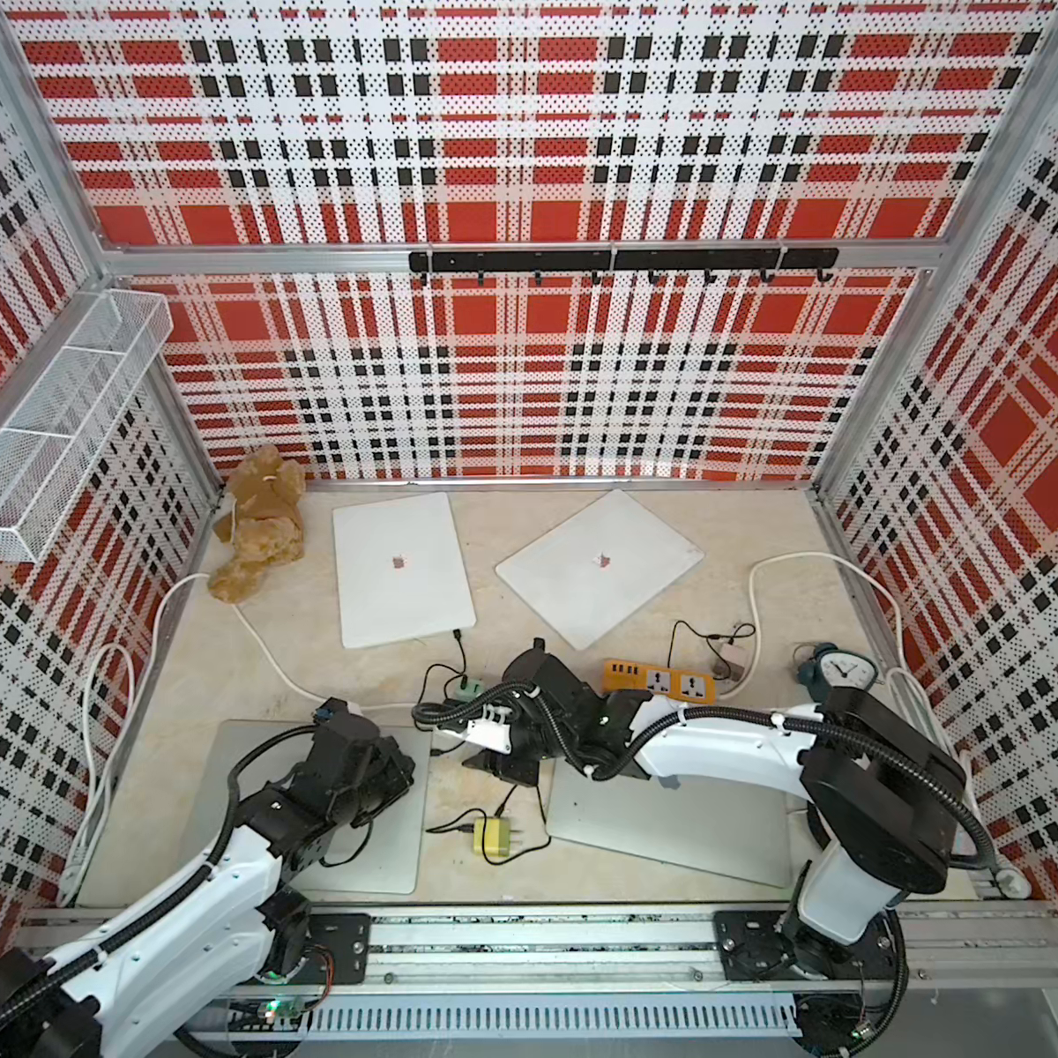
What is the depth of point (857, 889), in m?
0.55
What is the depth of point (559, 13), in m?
0.71
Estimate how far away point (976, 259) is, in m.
0.89
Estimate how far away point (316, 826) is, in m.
0.62
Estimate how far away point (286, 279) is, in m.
0.95
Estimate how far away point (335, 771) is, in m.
0.65
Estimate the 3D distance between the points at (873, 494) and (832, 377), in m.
0.21
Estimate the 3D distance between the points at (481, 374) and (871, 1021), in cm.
100.0
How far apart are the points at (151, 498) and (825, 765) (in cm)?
104.1
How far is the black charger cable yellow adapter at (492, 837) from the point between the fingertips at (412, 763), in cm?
14.2
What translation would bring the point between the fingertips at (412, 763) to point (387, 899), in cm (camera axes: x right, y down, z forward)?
-2.0, 14.1, -7.6
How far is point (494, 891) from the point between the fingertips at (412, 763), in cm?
18.7
